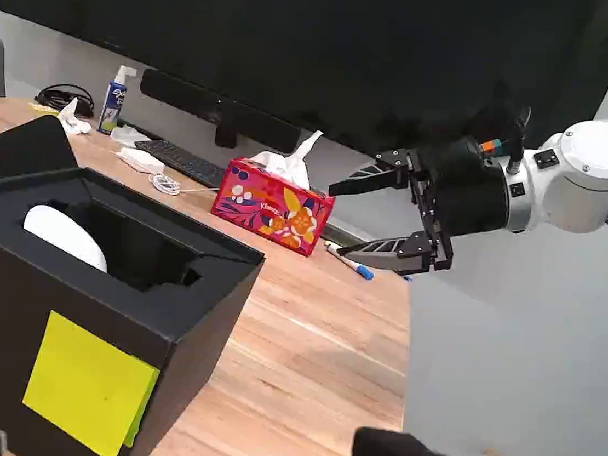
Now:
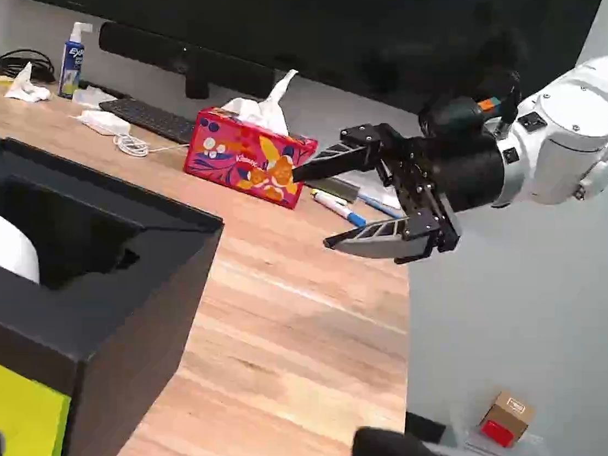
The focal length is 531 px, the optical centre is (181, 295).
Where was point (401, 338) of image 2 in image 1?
[400, 379]
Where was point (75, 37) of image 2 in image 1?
[120, 79]
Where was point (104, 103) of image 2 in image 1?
[139, 142]
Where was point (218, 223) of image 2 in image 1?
[260, 257]
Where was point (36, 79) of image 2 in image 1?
[79, 113]
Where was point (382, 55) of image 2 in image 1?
[400, 124]
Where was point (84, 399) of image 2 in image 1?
[166, 375]
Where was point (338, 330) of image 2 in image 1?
[345, 365]
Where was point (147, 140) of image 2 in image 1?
[178, 181]
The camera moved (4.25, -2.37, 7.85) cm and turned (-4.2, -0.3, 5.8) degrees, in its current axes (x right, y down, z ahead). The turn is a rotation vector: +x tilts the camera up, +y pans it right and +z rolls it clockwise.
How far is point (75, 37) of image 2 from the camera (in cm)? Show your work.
In image 1: (120, 79)
Lens distortion: too large to triangulate
Estimated depth ≈ 128.6 cm
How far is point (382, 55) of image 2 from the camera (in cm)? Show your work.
In image 1: (400, 124)
Lens distortion: too large to triangulate
Estimated depth ≈ 116.2 cm
